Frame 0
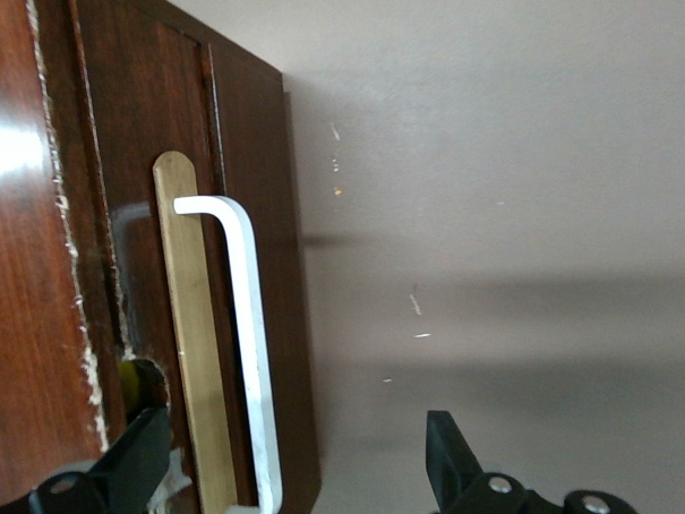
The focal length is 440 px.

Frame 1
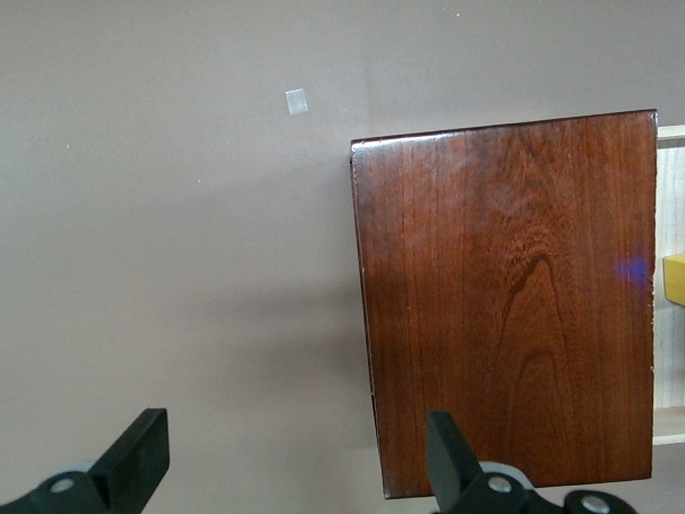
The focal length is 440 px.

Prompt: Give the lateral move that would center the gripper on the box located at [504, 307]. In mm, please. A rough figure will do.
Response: 169 mm to the right, roughly.

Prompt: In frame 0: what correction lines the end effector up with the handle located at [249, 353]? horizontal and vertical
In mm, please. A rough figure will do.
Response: Move the gripper 23 mm to the left and 17 mm up.

